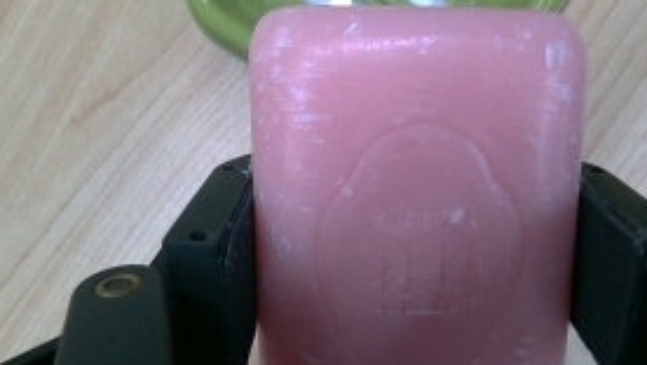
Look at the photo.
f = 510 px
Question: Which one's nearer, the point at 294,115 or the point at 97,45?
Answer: the point at 294,115

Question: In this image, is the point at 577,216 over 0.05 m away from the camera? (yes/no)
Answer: yes

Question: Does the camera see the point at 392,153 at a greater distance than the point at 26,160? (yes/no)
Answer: no

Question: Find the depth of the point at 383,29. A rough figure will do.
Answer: roughly 0.08 m

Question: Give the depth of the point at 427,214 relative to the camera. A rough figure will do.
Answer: roughly 0.08 m

